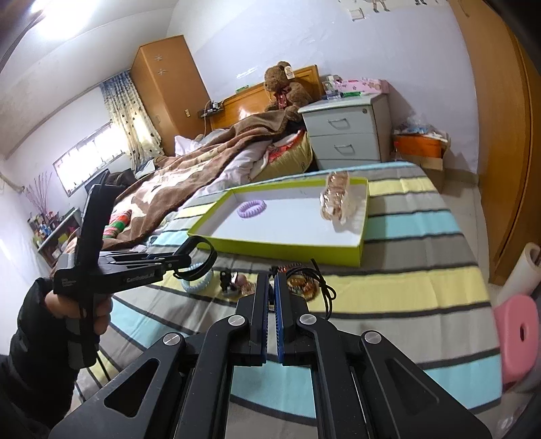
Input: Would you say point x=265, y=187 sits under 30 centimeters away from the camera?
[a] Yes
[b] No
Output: [b] No
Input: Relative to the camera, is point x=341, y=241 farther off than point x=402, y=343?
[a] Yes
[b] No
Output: [a] Yes
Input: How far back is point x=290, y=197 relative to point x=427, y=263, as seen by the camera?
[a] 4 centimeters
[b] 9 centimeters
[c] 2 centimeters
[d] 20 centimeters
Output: [d] 20 centimeters
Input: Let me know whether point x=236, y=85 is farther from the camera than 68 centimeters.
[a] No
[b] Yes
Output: [b] Yes
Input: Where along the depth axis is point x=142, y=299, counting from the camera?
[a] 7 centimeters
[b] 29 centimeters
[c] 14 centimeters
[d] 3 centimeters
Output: [b] 29 centimeters
